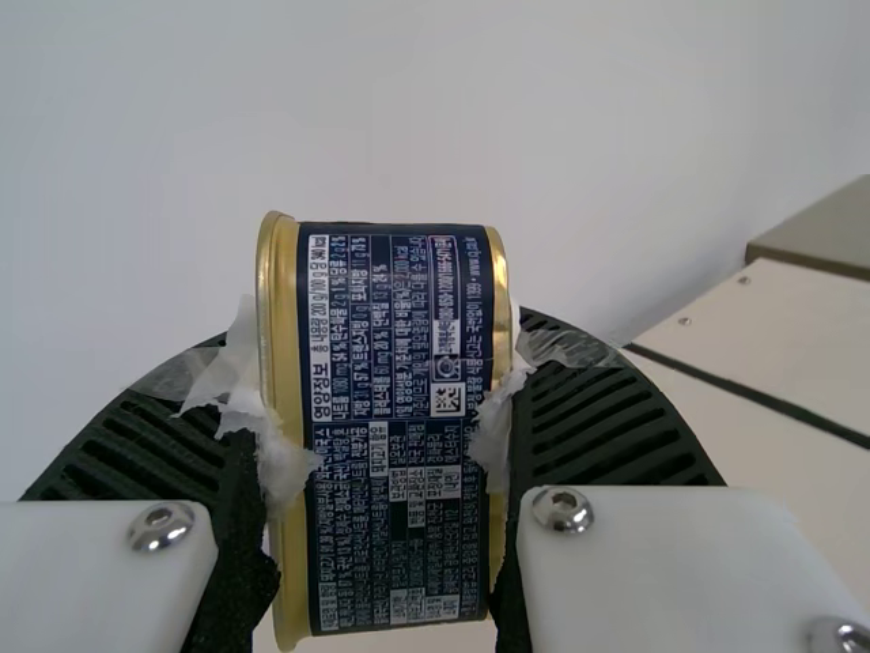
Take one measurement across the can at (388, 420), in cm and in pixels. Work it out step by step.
True size ≈ 8.1 cm
Edge pixels: (379, 225), (399, 626)
Apparent size = √((399 - 379)² + (626 - 225)²) = 401 px
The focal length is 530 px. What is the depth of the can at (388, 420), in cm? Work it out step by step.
Distance = focal length × true size / apparent size = 530 × 8.1 / 401 = 10.7 cm
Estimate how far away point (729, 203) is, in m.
0.654
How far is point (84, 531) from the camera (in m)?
0.066
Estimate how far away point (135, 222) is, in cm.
30.2
